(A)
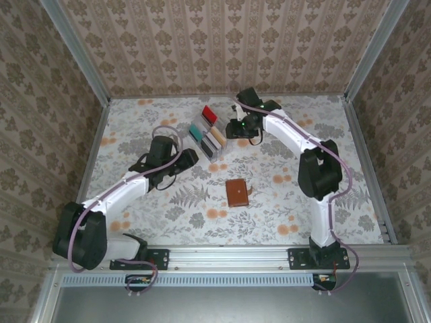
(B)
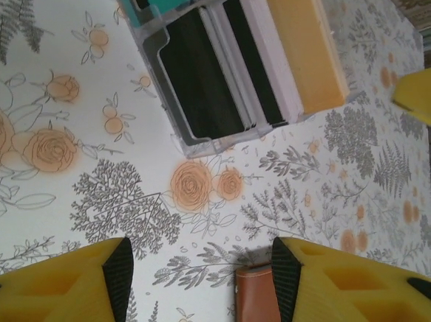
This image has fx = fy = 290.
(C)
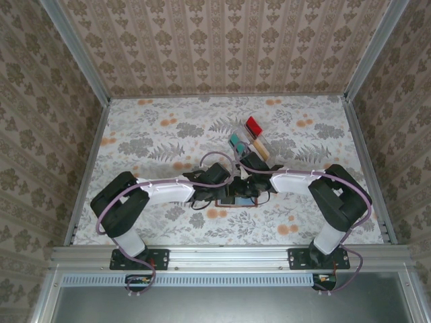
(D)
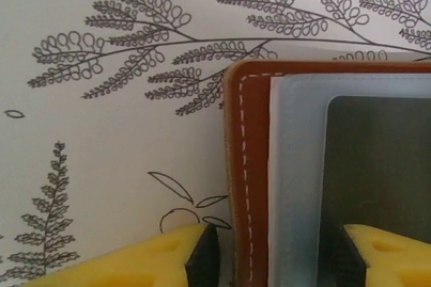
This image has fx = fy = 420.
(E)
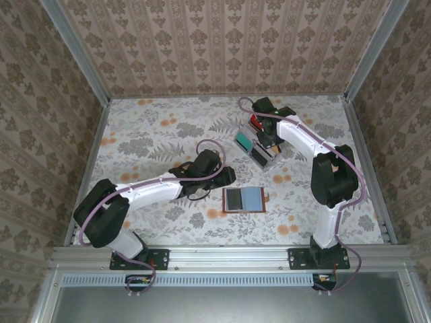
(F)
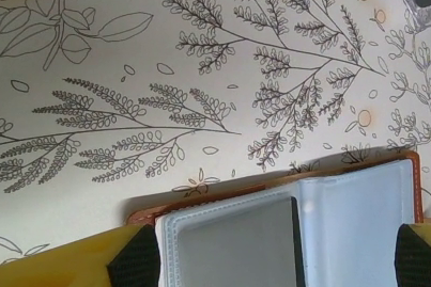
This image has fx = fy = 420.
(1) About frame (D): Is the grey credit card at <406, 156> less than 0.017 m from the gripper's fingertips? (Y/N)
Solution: N
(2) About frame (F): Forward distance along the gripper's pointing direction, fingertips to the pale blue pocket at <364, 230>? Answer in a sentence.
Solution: In the gripper's forward direction, the gap from the tips to the pale blue pocket at <364, 230> measures 0.080 m.
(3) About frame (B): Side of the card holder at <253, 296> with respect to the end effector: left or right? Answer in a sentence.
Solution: With respect to the fingers, the card holder at <253, 296> is located on the right.
